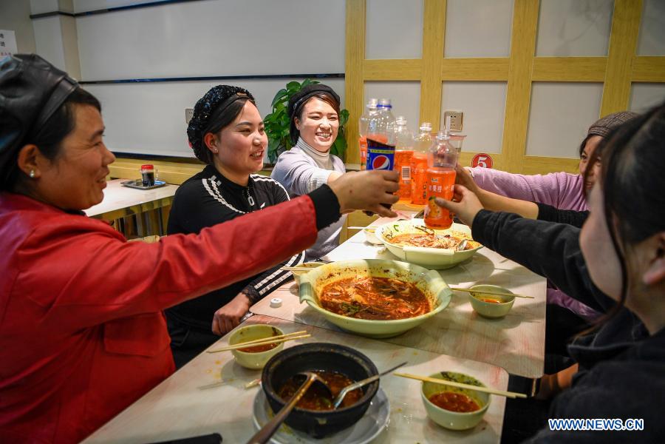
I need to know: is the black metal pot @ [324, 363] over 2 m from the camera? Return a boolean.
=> False
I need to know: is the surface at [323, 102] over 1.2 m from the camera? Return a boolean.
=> True
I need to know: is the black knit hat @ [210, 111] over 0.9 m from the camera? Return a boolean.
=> True
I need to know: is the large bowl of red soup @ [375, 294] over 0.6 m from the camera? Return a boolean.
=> True
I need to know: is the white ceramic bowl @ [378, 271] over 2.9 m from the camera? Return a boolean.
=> False
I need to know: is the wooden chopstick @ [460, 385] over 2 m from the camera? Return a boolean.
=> False
